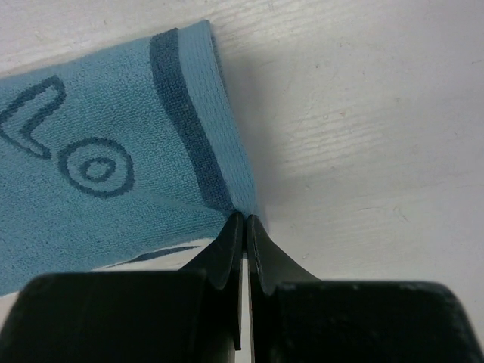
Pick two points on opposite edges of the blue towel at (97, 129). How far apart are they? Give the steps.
Actual size: about 11.3 cm
Edge pixels: (78, 59), (132, 258)
Apparent size = sqrt((132 - 78)^2 + (258 - 59)^2) = 206 px
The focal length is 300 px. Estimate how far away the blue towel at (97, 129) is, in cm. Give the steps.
Depth = focal length * actual size / apparent size = 300 * 11.3 / 206 = 16.5 cm
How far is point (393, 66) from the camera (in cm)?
14.4
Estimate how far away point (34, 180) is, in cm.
16.3
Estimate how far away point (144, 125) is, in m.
0.147
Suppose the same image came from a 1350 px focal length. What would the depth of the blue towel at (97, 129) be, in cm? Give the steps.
Depth = focal length * actual size / apparent size = 1350 * 11.3 / 206 = 74.1 cm
